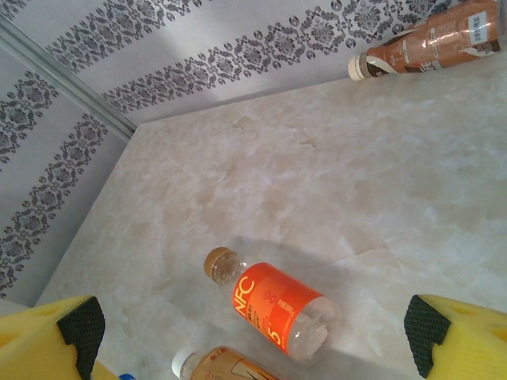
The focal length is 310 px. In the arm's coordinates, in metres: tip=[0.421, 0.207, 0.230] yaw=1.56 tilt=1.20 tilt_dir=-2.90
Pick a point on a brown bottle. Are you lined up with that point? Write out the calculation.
Brown bottle: at (435, 43)
Where the gripper would land, going straight down: below the picture
Error right in the picture: about 0.130 m
Error up in the picture: about 0.297 m
Picture right, in the arm's axes = (cos(yaw), sin(yaw)) = (cos(1.56), sin(1.56)) = (0.011, 1.000)
Picture up, in the arm's axes = (-sin(yaw), cos(yaw)) = (-1.000, 0.011)
Move = error right * picture right + error up * picture up = 0.130 * (0.011, 1.000) + 0.297 * (-1.000, 0.011) = (-0.296, 0.133) m
Target = tip + move = (0.421, 0.207) + (-0.296, 0.133) = (0.125, 0.340) m
Distance to move = sqrt((-0.296)^2 + 0.133^2) = 0.325 m
Lined up (within 0.02 m)? 0.325 >= 0.02, so no
